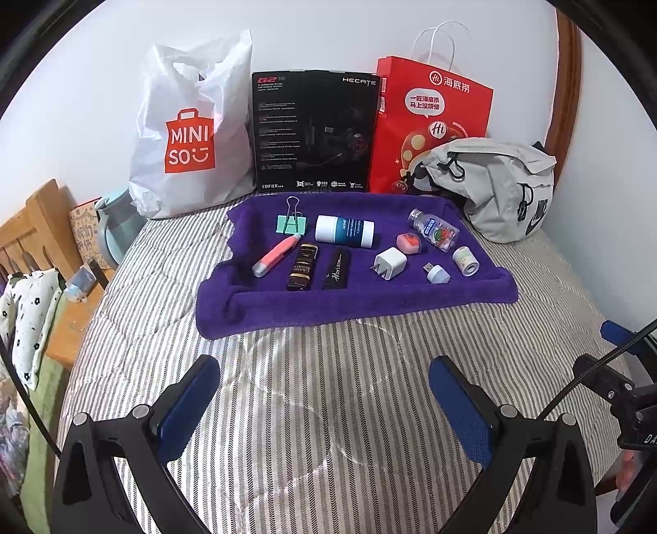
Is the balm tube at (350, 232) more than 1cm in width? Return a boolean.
true

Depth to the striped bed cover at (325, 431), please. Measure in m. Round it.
0.18m

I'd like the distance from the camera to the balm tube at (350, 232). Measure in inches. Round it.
12in

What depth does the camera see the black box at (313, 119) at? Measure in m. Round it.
0.35m

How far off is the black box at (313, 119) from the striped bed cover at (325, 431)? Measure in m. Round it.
0.43m

